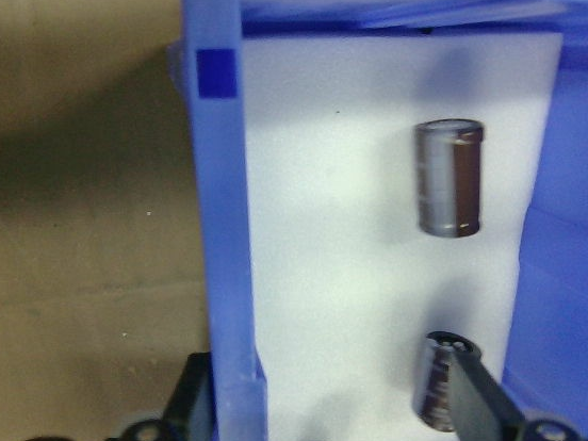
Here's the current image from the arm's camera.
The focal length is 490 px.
Query: How far from the camera would you say the surface at (211, 440) is? Report lengths in m.
Result: Its depth is about 0.139 m.
Query: the depth at the surface at (483, 412)? Report lengths in m.
Result: About 0.121 m.
Query: Please tell me whether the cylinder at (436, 380) or the surface at (60, 85) is farther from the camera.
Result: The more distant is the cylinder at (436, 380).
Query: what depth is the surface at (102, 355) at
Report lengths in m.
Result: I'd say 0.288 m.
Query: Can you tell how far the surface at (46, 347) is from the camera? Report lengths in m.
Result: I'd say 0.281 m.
Query: What distance separates the surface at (102, 355) from the cylinder at (436, 380)? Report lengths in m.
Result: The distance is about 0.196 m.
Query: how much deeper in the frame is the surface at (466, 246) than the surface at (26, 12)
Report lengths in m.
Result: 0.071 m, approximately.
